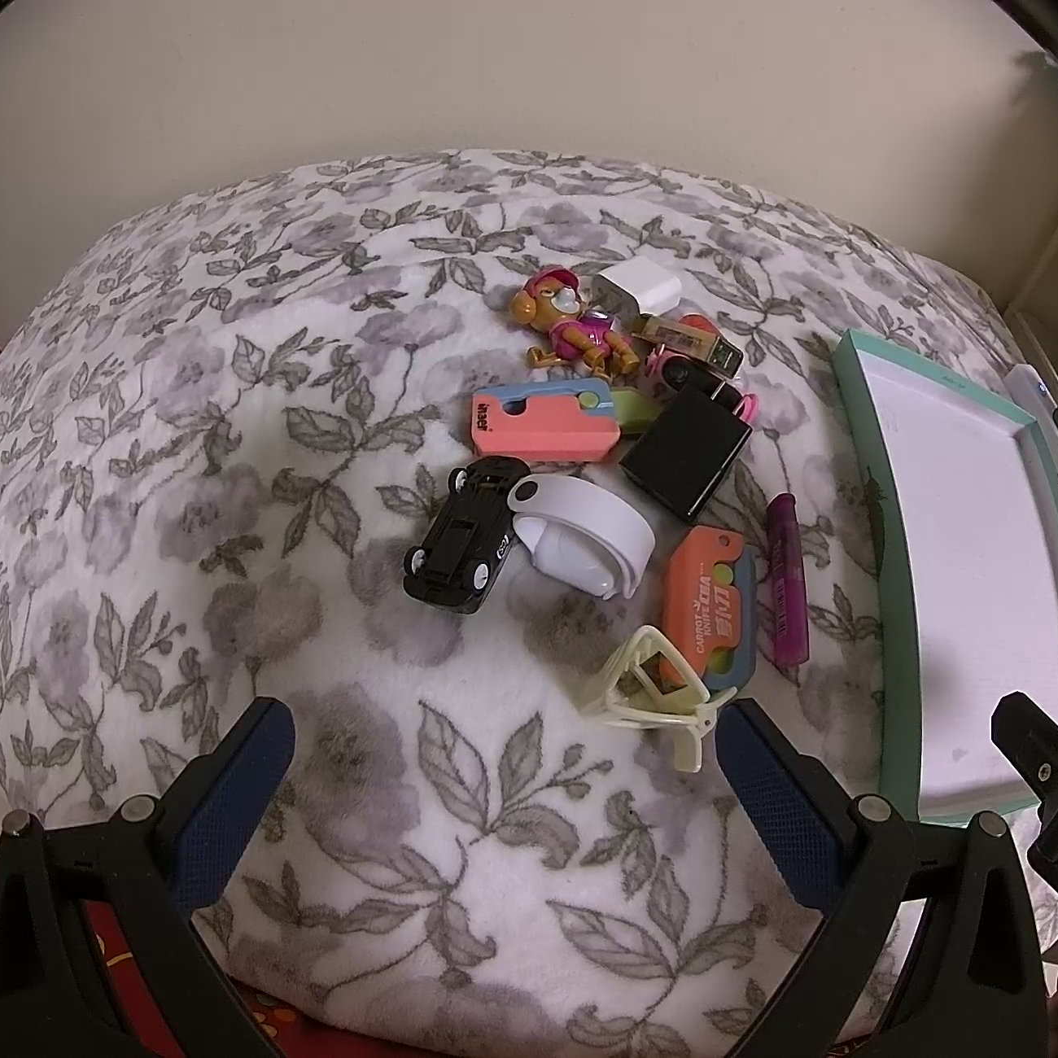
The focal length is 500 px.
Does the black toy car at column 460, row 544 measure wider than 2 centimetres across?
Yes.
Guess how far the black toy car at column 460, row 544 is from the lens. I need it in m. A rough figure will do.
Roughly 0.20 metres.
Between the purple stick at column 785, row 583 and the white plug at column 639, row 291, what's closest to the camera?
The purple stick.
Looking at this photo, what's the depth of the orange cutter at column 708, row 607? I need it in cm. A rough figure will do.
Roughly 19 centimetres.
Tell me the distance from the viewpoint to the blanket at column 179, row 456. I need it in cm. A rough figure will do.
Roughly 25 centimetres.
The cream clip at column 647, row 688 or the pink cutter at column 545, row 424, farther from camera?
The pink cutter.
